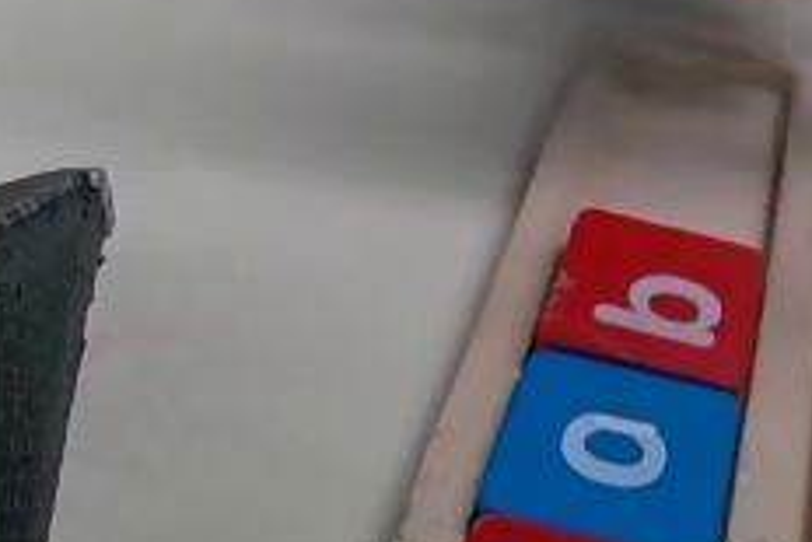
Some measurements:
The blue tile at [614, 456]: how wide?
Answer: roughly 3.1 centimeters
